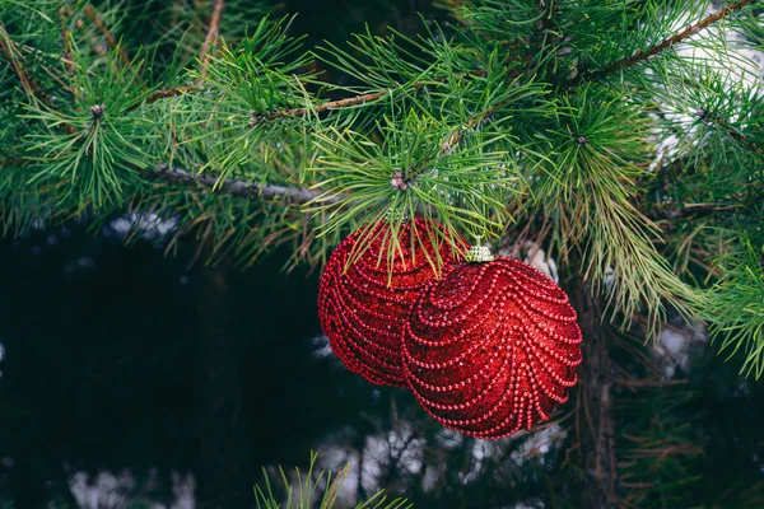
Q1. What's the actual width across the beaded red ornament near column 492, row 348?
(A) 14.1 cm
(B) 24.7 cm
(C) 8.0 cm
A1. (C) 8.0 cm

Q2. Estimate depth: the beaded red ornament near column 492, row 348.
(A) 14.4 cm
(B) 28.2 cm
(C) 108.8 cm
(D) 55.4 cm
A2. (D) 55.4 cm

